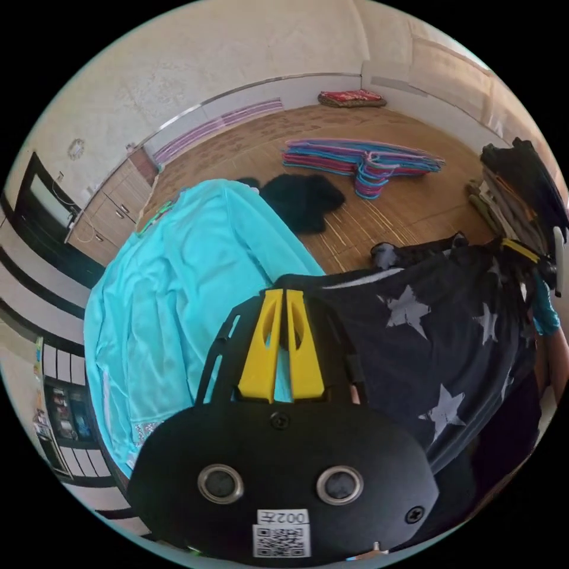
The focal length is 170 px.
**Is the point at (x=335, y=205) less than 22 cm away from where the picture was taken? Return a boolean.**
False

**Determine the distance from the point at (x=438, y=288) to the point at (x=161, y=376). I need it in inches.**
Just about 16.6 in.

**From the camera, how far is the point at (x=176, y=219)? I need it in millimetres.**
Somewhere near 283 mm.

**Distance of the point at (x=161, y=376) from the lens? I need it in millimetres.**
Roughly 181 mm.

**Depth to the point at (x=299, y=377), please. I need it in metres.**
Approximately 0.066 m.

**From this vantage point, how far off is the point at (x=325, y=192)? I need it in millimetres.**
About 291 mm.

